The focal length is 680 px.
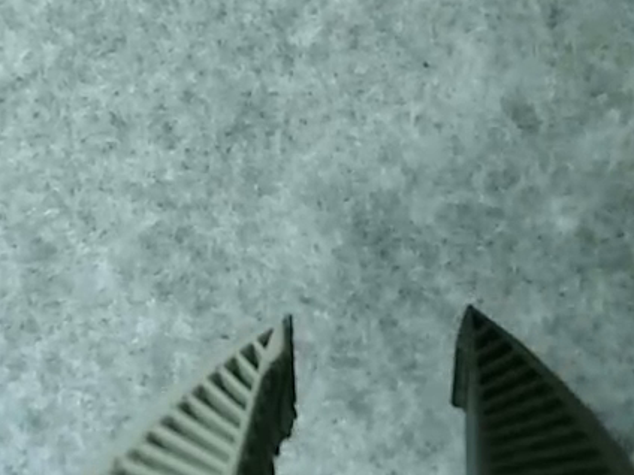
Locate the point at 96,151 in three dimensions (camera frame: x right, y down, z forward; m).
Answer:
(-0.047, -0.018, 0.150)

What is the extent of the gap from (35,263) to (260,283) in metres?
0.05

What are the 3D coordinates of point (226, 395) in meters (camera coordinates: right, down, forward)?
(-0.013, 0.023, 0.101)

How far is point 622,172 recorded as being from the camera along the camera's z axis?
5.37 inches

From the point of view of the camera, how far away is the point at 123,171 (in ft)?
0.49

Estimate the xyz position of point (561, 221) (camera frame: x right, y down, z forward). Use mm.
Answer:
(51, -3, 139)

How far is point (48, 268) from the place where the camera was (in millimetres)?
154

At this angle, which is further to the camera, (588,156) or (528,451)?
(588,156)

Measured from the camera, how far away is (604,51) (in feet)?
0.44

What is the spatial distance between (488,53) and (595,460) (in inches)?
3.38

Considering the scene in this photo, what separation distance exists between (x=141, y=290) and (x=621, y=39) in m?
0.11

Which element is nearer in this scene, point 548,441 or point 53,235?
point 548,441

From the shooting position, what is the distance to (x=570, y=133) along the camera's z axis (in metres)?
0.14

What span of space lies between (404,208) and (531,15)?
47mm

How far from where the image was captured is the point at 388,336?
145 millimetres

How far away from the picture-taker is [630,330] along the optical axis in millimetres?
140

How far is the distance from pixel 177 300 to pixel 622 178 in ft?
0.32

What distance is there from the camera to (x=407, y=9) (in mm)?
142

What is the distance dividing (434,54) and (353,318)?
5.9 cm

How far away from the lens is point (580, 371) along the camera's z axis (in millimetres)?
142

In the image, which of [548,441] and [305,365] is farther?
[305,365]
